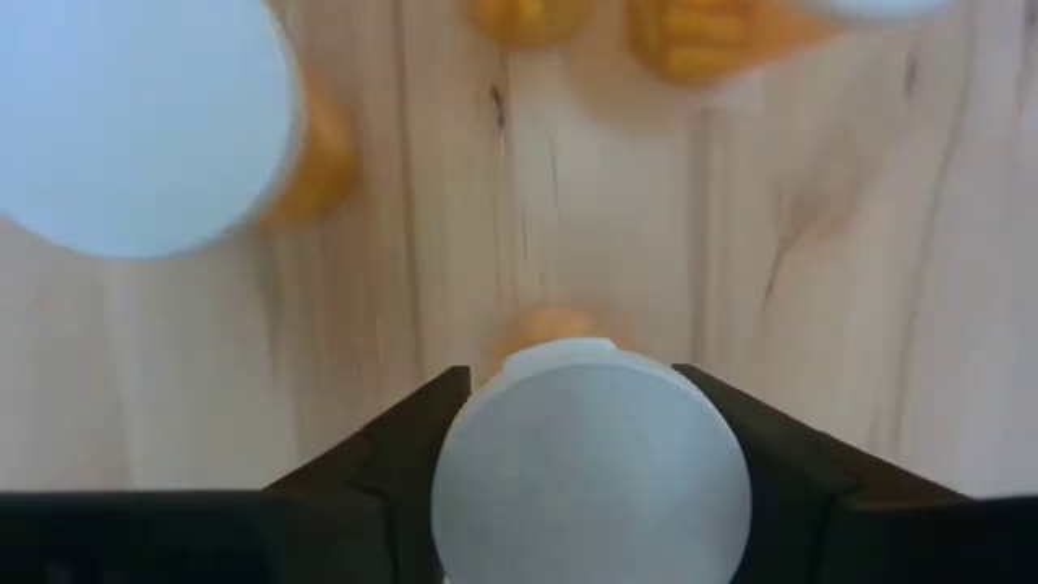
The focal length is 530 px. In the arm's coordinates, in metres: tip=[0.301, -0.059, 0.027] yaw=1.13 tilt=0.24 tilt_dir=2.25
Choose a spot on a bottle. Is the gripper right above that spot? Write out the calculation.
Bottle: pixel (701, 39)
Spot straight below the gripper: (570, 383)
Offset right in the picture ≈ 0.035 m
Offset up in the picture ≈ 0.077 m
Picture right, in the arm's axes = (cos(yaw), sin(yaw)) = (cos(1.13), sin(1.13)) = (0.427, 0.904)
Picture up, in the arm's axes = (-sin(yaw), cos(yaw)) = (-0.904, 0.427)
Move = offset right × picture right + offset up × picture up = 0.035 × (0.427, 0.904) + 0.077 × (-0.904, 0.427) = (-0.055, 0.065) m
Target = tip + move = (0.301, -0.059) + (-0.055, 0.065) = (0.246, 0.006) m
Distance to move = √((-0.055)² + 0.065²) = 0.085 m
Lined up (within 0.02 m)? 0.085 ≥ 0.02, so no
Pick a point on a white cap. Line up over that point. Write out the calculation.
White cap: pixel (592, 480)
Spot straight below the gripper: (570, 383)
Offset right in the picture ≈ -0.005 m (measured in the arm's xy plane; from this camera angle, the point appears right of the landing spot)
Offset up in the picture ≈ -0.002 m
Picture right, in the arm's axes = (cos(yaw), sin(yaw)) = (cos(1.13), sin(1.13)) = (0.427, 0.904)
Picture up, in the arm's axes = (-sin(yaw), cos(yaw)) = (-0.904, 0.427)
Move = offset right × picture right + offset up × picture up = -0.005 × (0.427, 0.904) + (-0.002) × (-0.904, 0.427) = (0.000, -0.005) m
Target = tip + move = (0.301, -0.059) + (0.000, -0.005) = (0.301, -0.064) m
Distance to move = √(0.000² + (-0.005)²) = 0.005 m
Lined up before the move (within 0.02 m)? 0.005 < 0.02, so yes
